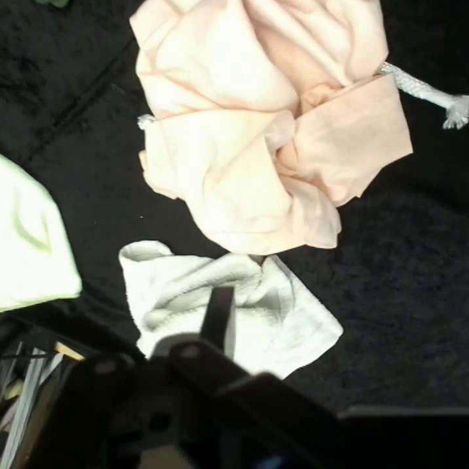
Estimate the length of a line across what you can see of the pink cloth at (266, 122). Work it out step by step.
Actual size ~ 21.6 cm
Opposite edges: (145, 131), (403, 113)
Size in the image = sqrt((403 - 145)**2 + (131 - 113)**2) = 259 px
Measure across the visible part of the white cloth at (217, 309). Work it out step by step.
Actual size ~ 22.2 cm
Opposite edges: (127, 298), (339, 324)
Size in the image = sqrt((339 - 127)**2 + (324 - 298)**2) = 214 px
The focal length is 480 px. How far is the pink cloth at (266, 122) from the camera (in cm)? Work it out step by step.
Distance from the camera = focal length * actual size / size in the image = 480 * 21.6 / 259 = 40.0 cm
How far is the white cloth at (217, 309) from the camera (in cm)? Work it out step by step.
Distance from the camera = focal length * actual size / size in the image = 480 * 22.2 / 214 = 49.8 cm
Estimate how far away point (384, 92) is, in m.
0.385
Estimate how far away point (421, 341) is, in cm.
50.5
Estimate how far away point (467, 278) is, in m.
0.472
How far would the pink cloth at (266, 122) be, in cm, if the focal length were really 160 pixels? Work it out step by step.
Distance from the camera = focal length * actual size / size in the image = 160 * 21.6 / 259 = 13.3 cm
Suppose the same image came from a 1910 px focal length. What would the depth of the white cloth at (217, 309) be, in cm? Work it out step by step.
Distance from the camera = focal length * actual size / size in the image = 1910 * 22.2 / 214 = 198.1 cm
